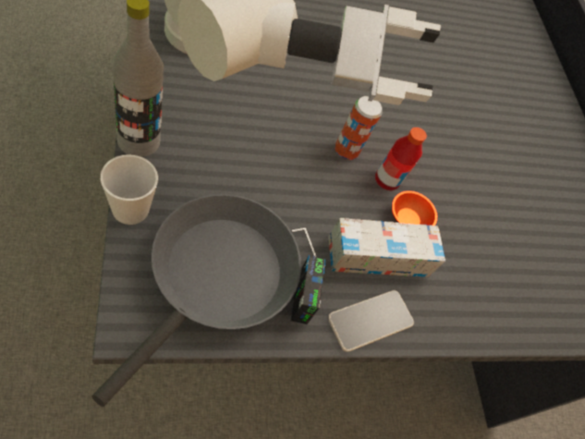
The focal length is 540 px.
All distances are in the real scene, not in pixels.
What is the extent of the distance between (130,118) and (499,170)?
77.2cm

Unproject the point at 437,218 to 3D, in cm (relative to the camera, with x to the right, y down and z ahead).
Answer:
(28.6, -0.2, 106.3)

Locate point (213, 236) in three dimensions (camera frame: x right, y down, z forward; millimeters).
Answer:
(-136, 28, 920)

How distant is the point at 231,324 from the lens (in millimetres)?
822

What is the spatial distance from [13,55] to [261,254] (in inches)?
59.93

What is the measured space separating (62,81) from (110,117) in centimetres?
22.7

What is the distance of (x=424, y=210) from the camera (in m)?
1.05

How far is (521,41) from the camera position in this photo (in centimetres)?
144.0

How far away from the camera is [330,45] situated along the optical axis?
71.3 centimetres

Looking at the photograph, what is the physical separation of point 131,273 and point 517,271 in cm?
71.6

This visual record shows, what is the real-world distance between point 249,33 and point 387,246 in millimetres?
426

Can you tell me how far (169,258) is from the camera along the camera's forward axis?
881mm

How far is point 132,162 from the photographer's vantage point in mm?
864

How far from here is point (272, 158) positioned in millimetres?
1041

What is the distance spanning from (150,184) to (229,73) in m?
0.27

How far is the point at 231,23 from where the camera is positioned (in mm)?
662

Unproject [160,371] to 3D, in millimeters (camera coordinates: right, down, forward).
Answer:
(-369, 426, 1495)

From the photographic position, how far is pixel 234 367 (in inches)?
61.05
